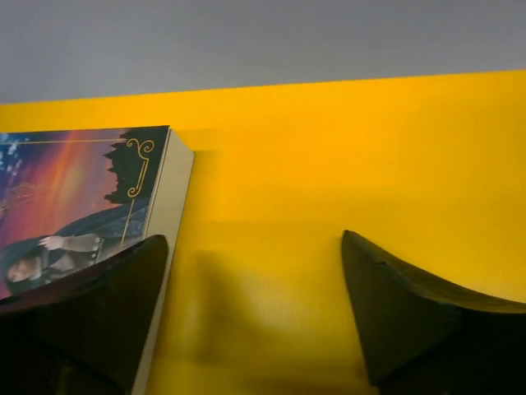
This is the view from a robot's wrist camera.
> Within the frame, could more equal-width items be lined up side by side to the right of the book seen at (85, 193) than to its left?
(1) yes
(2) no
1
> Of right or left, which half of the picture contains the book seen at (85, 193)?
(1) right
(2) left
2
